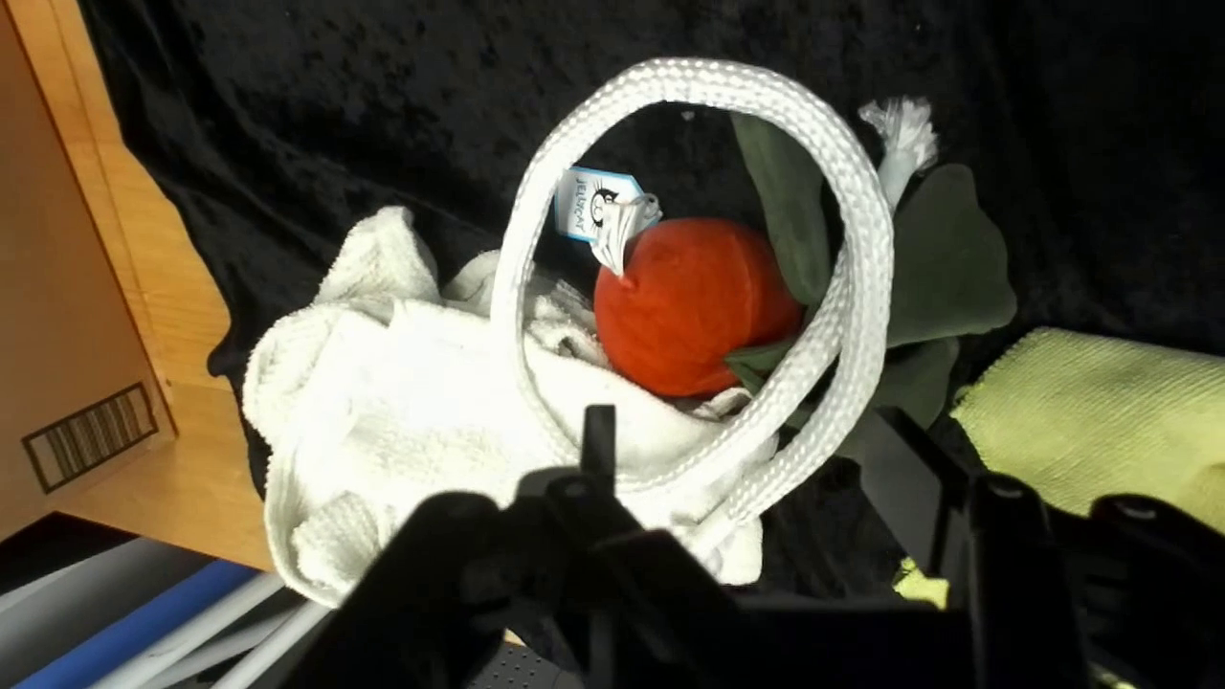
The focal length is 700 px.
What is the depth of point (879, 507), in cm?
15.8
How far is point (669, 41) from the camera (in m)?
0.284
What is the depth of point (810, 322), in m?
0.249
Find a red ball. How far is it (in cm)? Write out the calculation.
Location: (684, 306)
Edge pixels: (606, 352), (776, 261)
Size in the image = √((776 − 606)² + (352 − 261)²) = 193 px
Physical size ≈ 7.2 cm
Depth = focal length × physical size ÷ size in the image = 700 × 7.2 ÷ 193 = 26.1 cm
